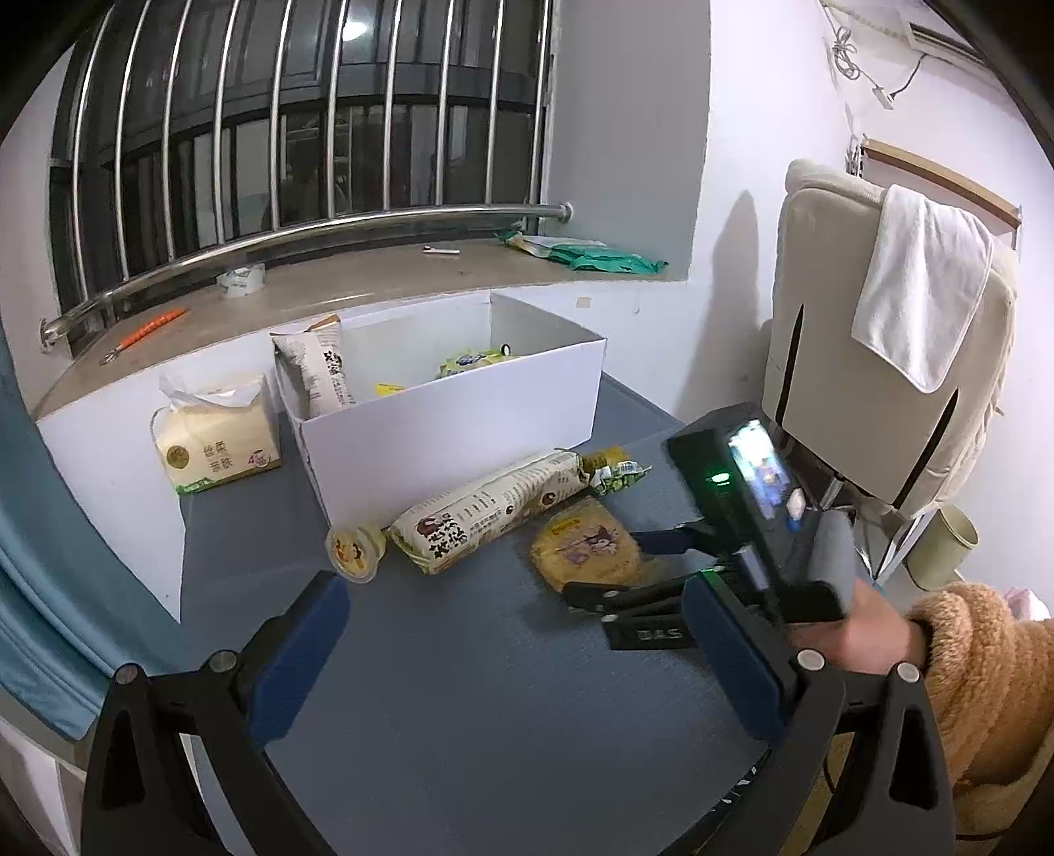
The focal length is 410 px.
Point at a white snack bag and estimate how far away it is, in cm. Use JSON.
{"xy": [441, 530], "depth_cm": 27.5}
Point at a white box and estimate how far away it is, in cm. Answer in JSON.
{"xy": [379, 455], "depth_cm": 28.6}
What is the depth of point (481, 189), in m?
0.857
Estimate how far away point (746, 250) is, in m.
0.766
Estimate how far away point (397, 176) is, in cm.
74.3
